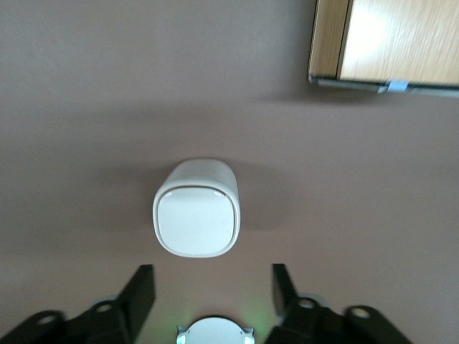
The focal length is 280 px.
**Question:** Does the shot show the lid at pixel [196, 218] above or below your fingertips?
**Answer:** above

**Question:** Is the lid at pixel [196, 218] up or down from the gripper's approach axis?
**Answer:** down

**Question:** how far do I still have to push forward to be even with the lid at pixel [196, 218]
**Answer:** 25.9 centimetres

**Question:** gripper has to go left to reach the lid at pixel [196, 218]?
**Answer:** yes

